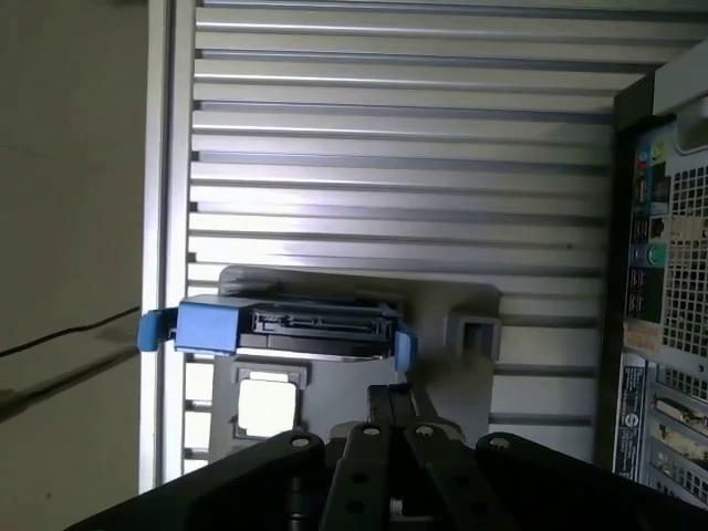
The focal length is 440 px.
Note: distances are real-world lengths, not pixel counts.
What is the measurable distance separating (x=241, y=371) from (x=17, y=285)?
118.9 cm

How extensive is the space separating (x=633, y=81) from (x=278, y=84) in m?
0.273

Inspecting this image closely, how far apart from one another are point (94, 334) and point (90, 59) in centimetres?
74.7

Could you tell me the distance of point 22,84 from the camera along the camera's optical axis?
1.173 m

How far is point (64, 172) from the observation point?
1.175m

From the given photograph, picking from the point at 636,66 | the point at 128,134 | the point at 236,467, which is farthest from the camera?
the point at 128,134

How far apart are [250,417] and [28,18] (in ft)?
4.624

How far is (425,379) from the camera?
33.9 cm

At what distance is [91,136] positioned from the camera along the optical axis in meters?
1.172

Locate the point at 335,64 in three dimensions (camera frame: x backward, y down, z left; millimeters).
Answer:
(-338, -160, 13)

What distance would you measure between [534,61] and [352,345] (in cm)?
27.8

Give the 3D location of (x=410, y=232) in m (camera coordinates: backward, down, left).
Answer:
(-0.341, -0.030, -0.045)

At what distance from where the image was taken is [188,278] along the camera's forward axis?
13.73 inches

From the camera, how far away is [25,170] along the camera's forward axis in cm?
117.5

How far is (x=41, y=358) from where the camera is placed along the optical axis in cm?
118.8

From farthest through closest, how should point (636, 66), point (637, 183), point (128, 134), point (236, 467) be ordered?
point (128, 134)
point (636, 66)
point (637, 183)
point (236, 467)

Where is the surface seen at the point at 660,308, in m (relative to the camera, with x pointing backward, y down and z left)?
(-0.283, 0.024, -0.201)

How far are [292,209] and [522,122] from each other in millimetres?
190

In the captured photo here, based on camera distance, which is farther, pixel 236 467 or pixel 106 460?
pixel 106 460

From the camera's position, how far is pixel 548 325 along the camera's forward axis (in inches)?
13.43

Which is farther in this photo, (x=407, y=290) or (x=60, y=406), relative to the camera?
(x=60, y=406)

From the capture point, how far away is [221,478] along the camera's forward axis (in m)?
0.097
